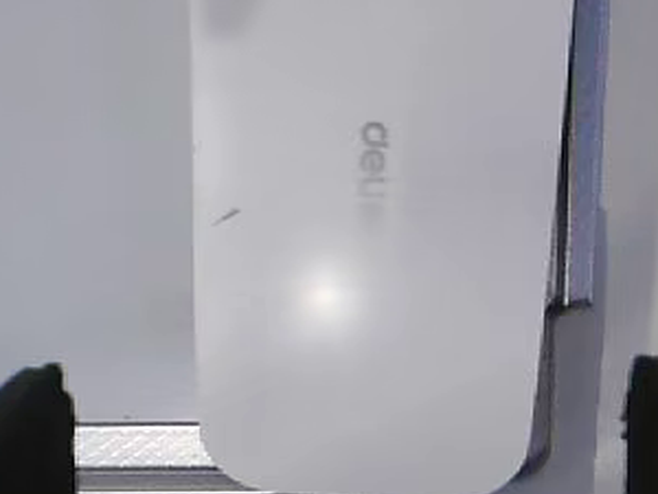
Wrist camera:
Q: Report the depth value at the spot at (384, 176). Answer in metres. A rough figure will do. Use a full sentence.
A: The spot at (384, 176) appears at a camera distance of 0.18 m.
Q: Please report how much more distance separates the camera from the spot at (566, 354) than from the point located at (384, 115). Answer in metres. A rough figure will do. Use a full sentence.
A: Along the depth axis, the spot at (566, 354) lies beyond the point located at (384, 115) by 0.04 m.
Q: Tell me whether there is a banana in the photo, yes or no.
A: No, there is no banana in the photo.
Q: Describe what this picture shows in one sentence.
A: A smooth, pale object with rounded corners and faint grey lettering fills the middle of the view, with black gripper tips at the lower left and right edges.
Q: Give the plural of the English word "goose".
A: The plural of "goose" is "geese".
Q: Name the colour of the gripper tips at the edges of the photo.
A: The gripper tips are black.
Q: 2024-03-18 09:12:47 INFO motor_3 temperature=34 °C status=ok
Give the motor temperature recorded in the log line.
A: 34 °C
